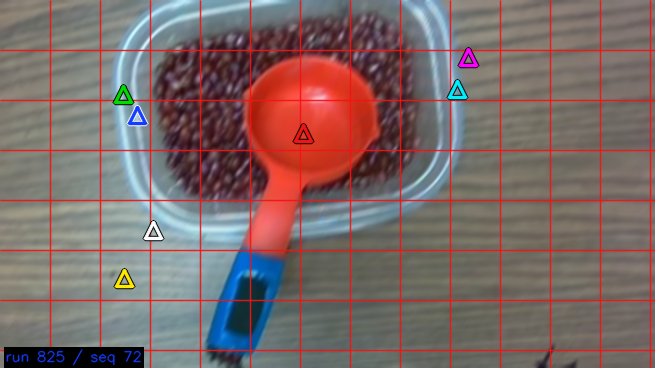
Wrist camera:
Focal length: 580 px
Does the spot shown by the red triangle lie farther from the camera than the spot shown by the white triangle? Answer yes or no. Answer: no
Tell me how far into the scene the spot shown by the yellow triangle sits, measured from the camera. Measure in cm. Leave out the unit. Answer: 33.9
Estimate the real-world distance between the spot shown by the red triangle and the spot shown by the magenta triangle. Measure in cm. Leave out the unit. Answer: 11.9
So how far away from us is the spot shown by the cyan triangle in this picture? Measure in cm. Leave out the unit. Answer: 27.1
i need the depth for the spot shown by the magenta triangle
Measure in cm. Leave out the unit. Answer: 34.4
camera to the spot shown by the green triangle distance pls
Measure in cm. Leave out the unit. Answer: 26.3
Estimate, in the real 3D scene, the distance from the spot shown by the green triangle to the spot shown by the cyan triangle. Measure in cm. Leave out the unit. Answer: 15.4
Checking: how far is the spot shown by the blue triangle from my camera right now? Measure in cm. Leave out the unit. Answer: 26.6
